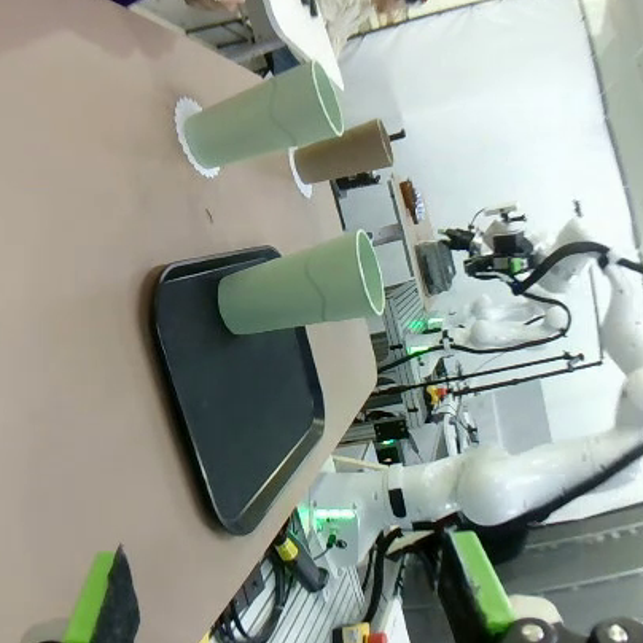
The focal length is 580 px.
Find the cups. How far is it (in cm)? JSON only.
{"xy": [303, 284], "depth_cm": 54.6}
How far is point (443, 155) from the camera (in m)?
3.267
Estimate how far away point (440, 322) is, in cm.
268.8
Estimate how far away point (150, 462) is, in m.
0.441
